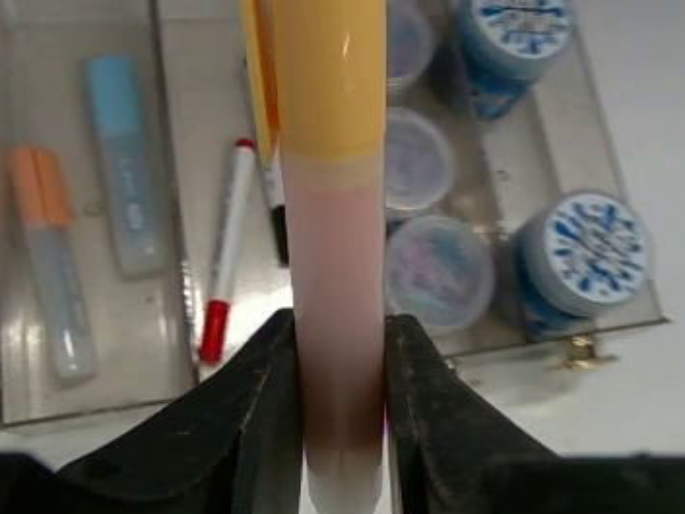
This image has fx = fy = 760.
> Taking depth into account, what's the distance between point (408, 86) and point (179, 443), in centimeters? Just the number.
35.0
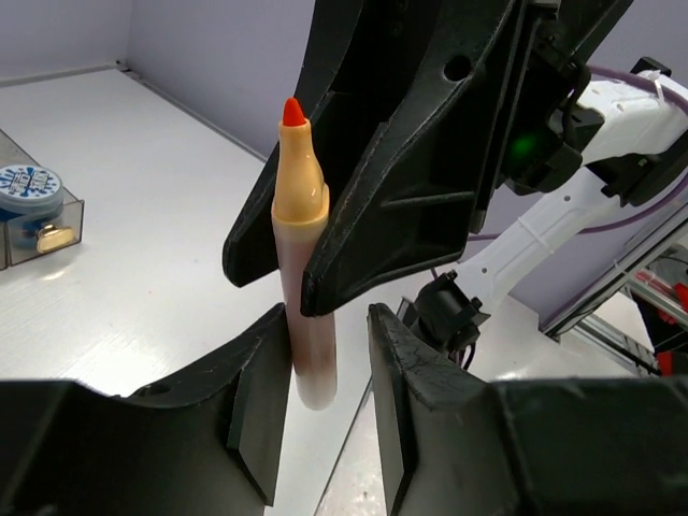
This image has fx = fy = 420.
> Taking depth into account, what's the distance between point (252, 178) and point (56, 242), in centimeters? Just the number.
35.1
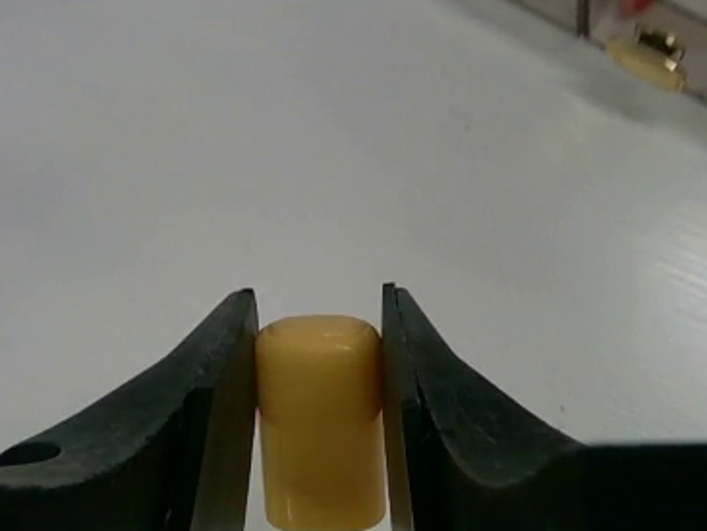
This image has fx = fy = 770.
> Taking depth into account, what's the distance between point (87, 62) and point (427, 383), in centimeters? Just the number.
42.2
